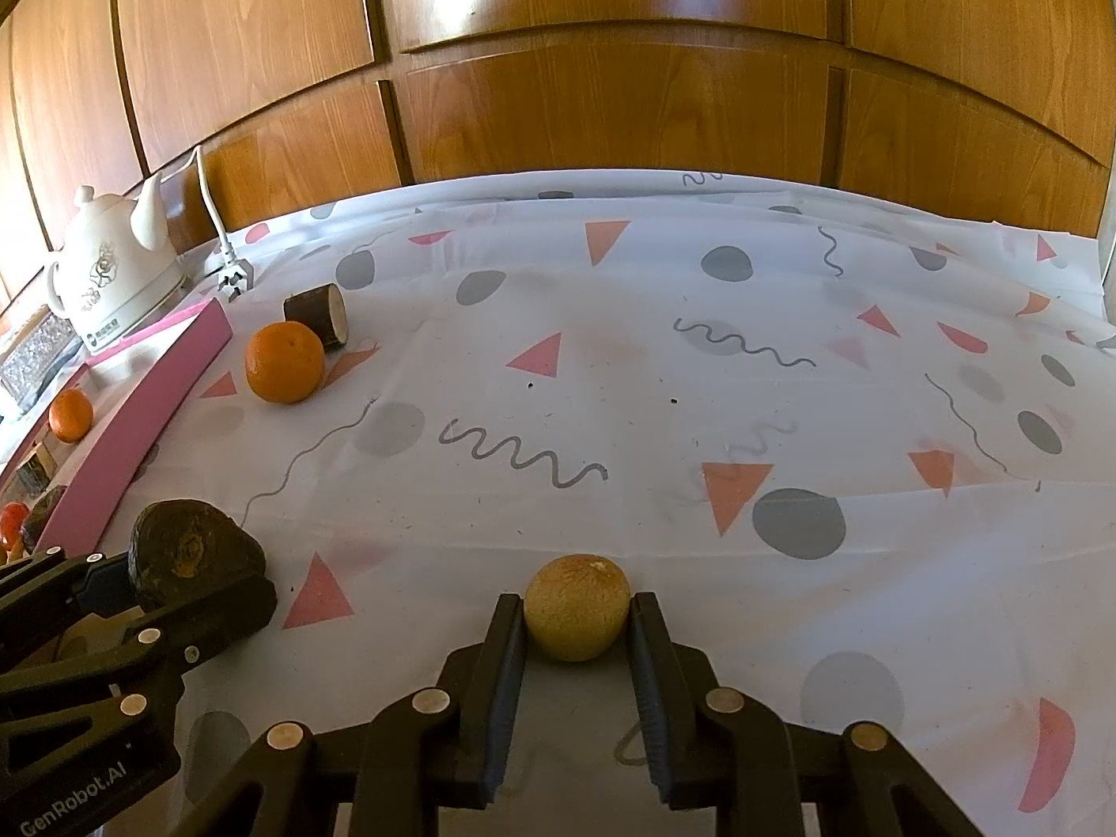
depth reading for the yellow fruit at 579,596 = 10.9 centimetres
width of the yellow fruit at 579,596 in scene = 2.5 centimetres
